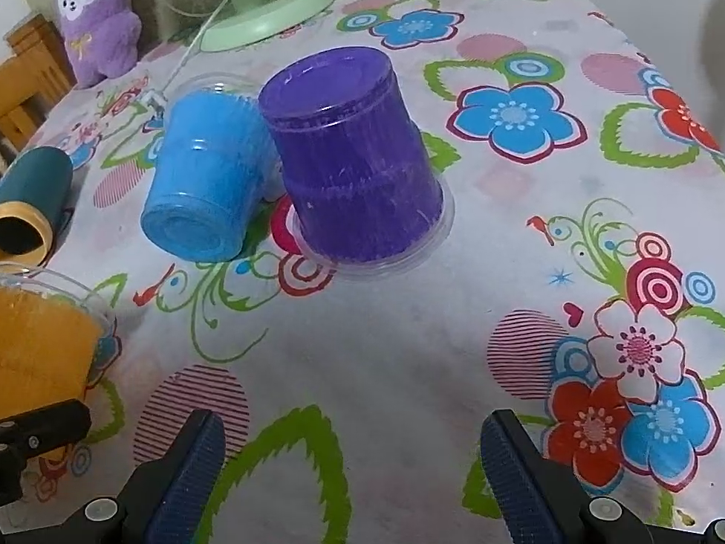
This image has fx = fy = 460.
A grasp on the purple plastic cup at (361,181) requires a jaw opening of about 58 millimetres.
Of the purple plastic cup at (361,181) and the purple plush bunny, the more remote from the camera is the purple plush bunny.
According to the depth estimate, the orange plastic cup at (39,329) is 173 millimetres from the camera.
